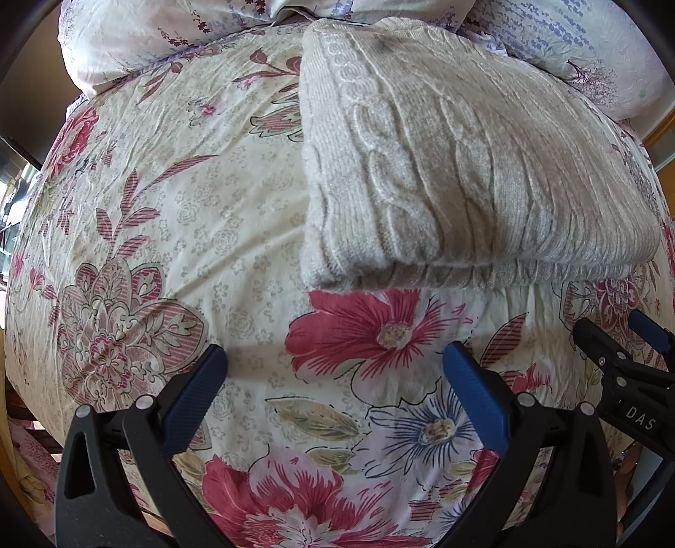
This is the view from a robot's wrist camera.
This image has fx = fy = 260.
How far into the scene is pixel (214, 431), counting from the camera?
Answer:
95 mm.
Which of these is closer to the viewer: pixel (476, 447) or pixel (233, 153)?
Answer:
Pixel (476, 447).
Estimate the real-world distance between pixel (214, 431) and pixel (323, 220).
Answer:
105 mm.
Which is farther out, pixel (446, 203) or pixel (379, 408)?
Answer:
Pixel (379, 408).
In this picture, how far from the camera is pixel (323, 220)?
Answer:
70 mm.
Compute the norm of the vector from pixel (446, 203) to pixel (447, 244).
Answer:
12 mm.
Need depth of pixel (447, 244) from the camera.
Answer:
66 mm.
